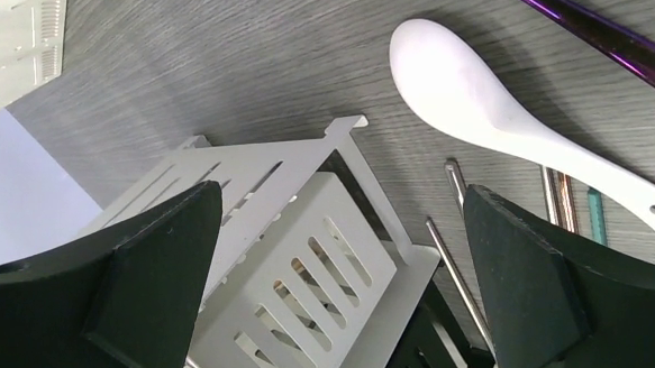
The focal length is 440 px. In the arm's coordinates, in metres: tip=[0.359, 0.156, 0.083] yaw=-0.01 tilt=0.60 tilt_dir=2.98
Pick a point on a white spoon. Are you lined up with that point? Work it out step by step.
White spoon: at (448, 86)
Where the gripper would land if lowered straight down: (412, 109)
Gap right in the image ≈ 0.013 m
Gap up in the image ≈ 0.018 m
Image right, in the arm's axes = (cos(yaw), sin(yaw)) = (cos(-0.01), sin(-0.01)) = (1.000, -0.010)
Image up, in the arm's axes = (-sin(yaw), cos(yaw)) = (0.010, 1.000)
Move = gap right × image right + gap up × image up = 0.013 × (1.000, -0.010) + 0.018 × (0.010, 1.000) = (0.013, 0.018) m
New position = tip + move = (0.359, 0.156) + (0.013, 0.018) = (0.372, 0.174) m
Distance to move = √(0.013² + 0.018²) = 0.022 m
Lined up (within 0.02 m)? 0.022 ≥ 0.02, so no
